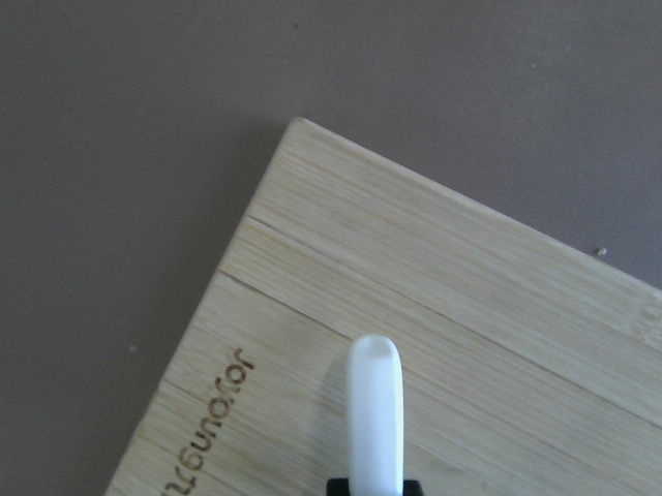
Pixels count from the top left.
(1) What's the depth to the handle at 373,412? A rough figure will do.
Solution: Close to 15 cm.
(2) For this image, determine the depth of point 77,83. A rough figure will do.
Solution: Maybe 20 cm.
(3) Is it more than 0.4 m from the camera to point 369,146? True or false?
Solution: False
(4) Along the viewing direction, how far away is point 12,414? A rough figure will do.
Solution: 20 cm, roughly.
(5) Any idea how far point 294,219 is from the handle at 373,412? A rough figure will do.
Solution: It comes to 7 cm.
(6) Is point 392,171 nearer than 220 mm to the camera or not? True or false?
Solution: True
